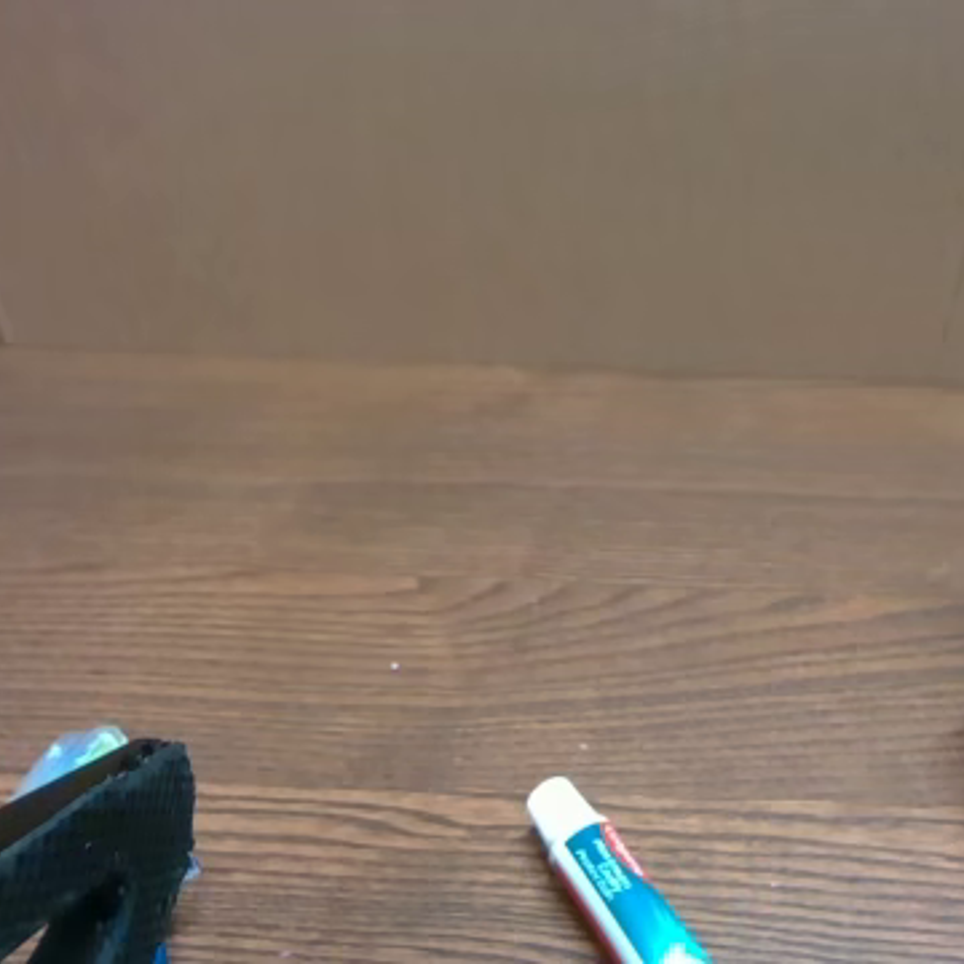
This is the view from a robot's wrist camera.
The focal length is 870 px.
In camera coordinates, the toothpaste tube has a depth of 239 millimeters.
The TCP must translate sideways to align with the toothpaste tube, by 5 millimeters right.
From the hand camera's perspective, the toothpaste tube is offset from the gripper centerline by 138 millimeters down.
